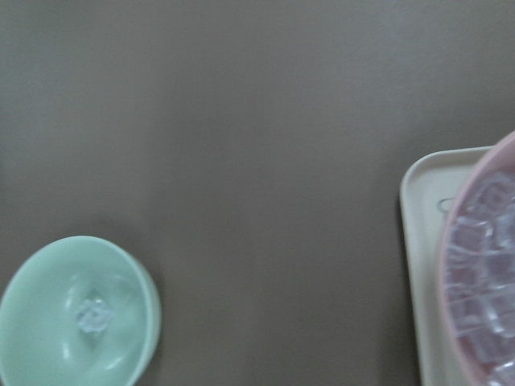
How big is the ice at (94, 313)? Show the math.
True span ~ 3.0 cm
Edge pixels: (85, 331), (102, 300)
Span in the image = sqrt((102 - 85)**2 + (331 - 300)**2) = 35 px
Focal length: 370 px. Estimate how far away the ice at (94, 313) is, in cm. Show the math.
Distance from the camera = focal length * true span / span in the image = 370 * 3.0 / 35 = 31.7 cm
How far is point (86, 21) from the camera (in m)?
0.421
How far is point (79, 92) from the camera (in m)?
0.399
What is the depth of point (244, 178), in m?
0.337
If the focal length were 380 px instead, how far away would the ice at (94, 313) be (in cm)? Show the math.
Distance from the camera = focal length * true span / span in the image = 380 * 3.0 / 35 = 32.6 cm
